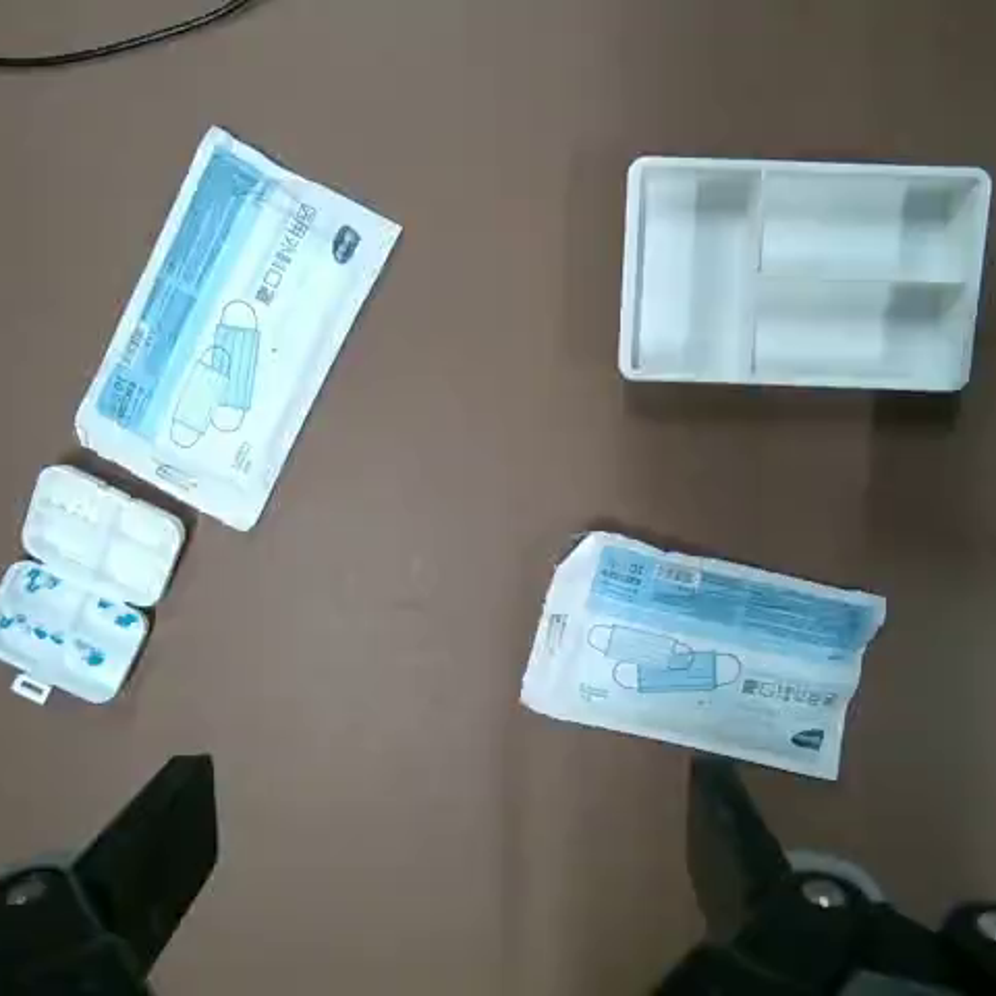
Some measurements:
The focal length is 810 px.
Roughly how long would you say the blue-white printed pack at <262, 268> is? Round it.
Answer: About 0.24 m
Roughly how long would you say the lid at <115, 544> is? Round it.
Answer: About 0.11 m
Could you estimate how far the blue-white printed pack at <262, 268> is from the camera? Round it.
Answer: About 0.56 m
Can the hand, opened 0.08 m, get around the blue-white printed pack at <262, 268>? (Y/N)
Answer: N
